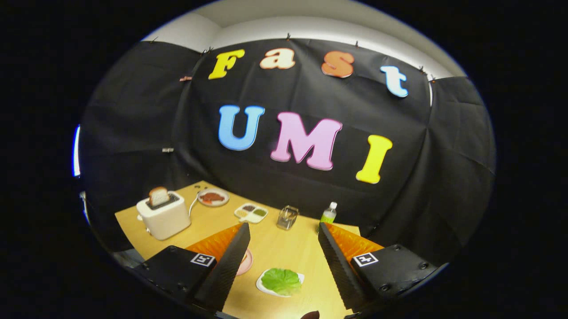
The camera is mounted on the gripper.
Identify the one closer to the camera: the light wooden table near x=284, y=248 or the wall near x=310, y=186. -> the light wooden table
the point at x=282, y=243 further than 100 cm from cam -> nope
